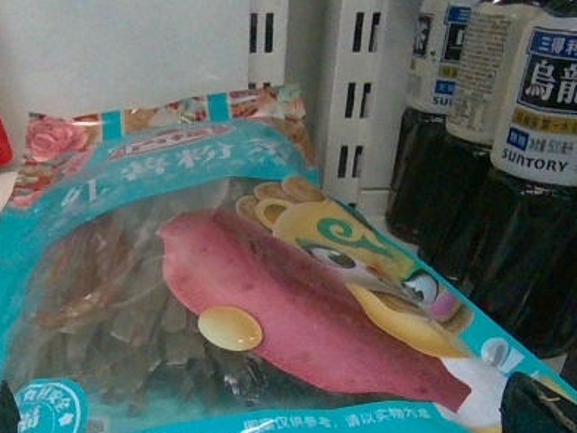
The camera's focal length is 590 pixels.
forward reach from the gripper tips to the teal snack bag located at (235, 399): 4.6 cm
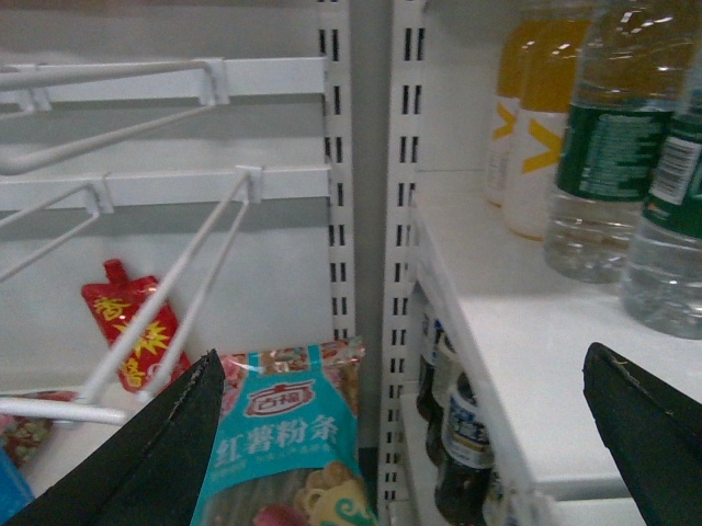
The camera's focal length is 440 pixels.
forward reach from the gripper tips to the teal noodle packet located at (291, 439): 21.4 cm
